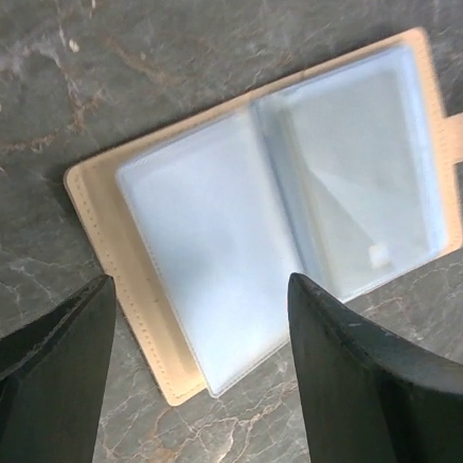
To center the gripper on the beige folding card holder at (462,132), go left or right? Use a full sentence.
With respect to the fingers, the beige folding card holder is located on the right.
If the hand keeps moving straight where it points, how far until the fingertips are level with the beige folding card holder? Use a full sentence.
Looking down the gripper's axis, the fingertips are behind the beige folding card holder by 8.8 cm.
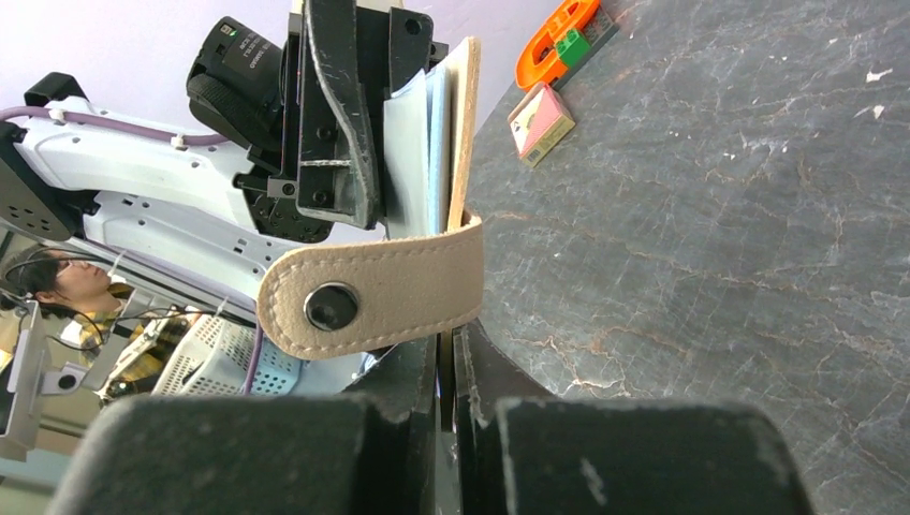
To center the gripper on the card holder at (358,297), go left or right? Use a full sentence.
With respect to the fingers, the card holder at (358,297) is located on the left.
